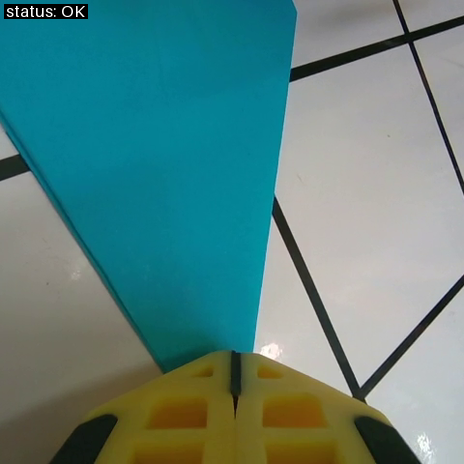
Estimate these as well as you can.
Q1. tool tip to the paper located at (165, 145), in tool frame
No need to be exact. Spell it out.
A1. Two centimetres left, then five centimetres up, then three centimetres forward

